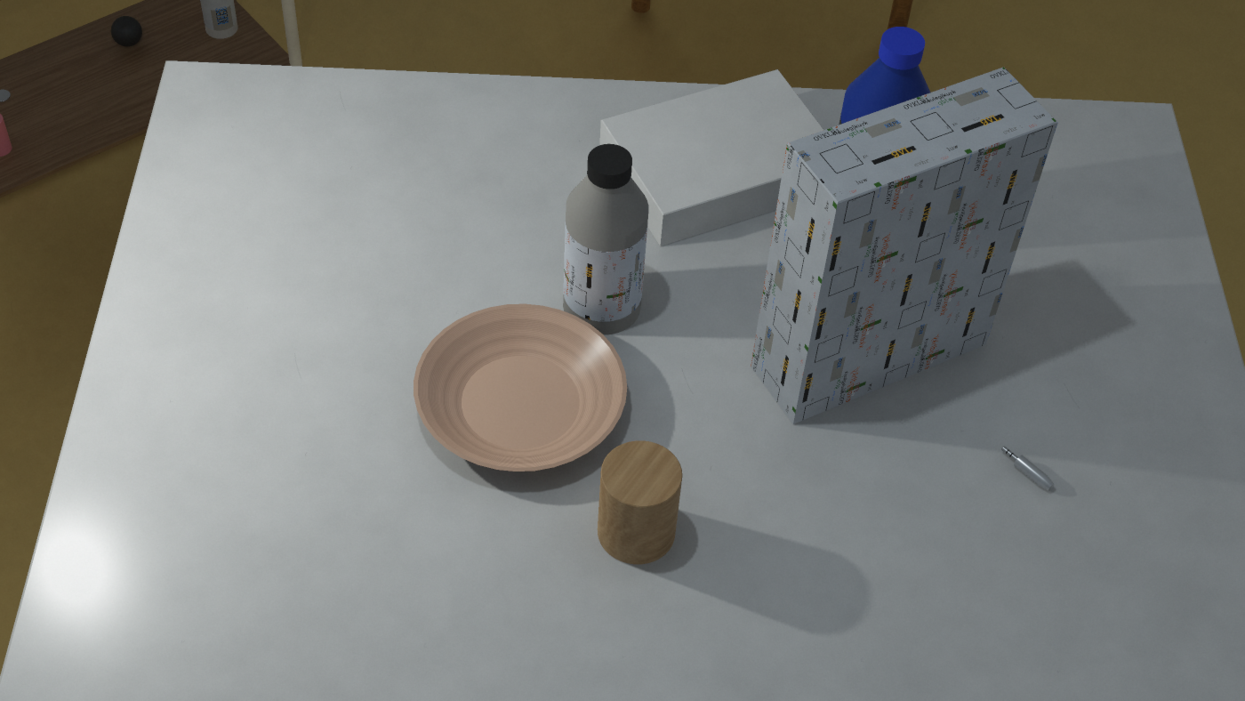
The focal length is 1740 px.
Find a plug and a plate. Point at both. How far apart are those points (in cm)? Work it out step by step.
Plug: pixel (1030, 470), depth ≈ 119.0 cm
Plate: pixel (519, 387), depth ≈ 122.1 cm
Gap across the image ≈ 35.5 cm
Depth gap = 122.1 − 119.0 = 3.1 cm
Straight-line distance = √(gap across the image² + depth gap²) = √(35.5² + 3.1²) = 35.6 cm
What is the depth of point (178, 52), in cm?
246.9
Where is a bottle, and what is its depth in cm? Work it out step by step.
Pixel: (606, 243)
Edges: (564, 238), (645, 240)
Size in pixels = √((645 − 564)² + (240 − 238)²) = 81 px
Real size ≈ 5.6 cm
Depth = focal length × real size ÷ size in pixels = 1740 × 5.6 ÷ 81 = 120.3 cm
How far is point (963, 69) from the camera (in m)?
2.532
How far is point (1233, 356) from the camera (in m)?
1.274
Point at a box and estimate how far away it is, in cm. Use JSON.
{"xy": [711, 153], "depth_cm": 133.4}
